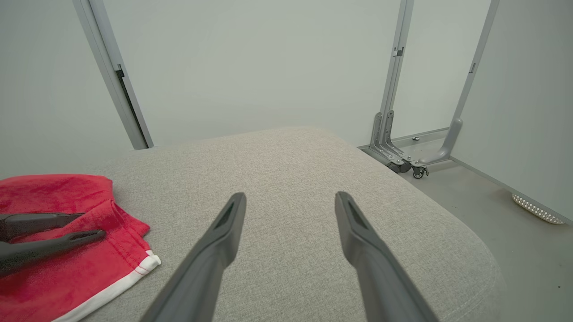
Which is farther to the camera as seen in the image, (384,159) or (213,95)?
(384,159)

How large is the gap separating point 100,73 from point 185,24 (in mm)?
279

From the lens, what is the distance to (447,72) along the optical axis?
3.393 ft

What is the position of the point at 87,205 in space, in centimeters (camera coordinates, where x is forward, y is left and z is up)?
(24.2, 22.5, -2.9)

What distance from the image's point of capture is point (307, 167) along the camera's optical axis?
362 millimetres

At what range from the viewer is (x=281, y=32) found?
0.717 meters

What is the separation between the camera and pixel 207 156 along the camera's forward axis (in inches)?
15.52

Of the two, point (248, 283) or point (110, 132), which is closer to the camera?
point (248, 283)

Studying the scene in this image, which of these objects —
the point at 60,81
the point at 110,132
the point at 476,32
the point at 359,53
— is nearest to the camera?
the point at 60,81

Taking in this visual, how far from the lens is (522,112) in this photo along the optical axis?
2.127ft

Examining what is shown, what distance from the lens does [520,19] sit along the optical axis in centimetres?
59.7

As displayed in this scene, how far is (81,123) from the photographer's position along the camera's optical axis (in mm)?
649

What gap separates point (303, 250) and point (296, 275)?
0.029m

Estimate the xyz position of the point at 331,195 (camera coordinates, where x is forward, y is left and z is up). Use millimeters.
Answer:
(300, -61, -22)

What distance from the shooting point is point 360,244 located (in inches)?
3.05

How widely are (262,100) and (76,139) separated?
1.988 ft

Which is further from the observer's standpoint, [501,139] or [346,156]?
[501,139]

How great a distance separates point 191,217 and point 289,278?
0.447 ft

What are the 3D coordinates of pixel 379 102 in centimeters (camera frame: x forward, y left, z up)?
(99.1, -41.8, 34.6)

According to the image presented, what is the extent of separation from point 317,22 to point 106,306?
885 mm

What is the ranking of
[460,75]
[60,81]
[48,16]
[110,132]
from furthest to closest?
[460,75] → [110,132] → [60,81] → [48,16]

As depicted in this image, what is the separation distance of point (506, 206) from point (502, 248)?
24.4 centimetres

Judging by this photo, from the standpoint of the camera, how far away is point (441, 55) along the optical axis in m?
0.973
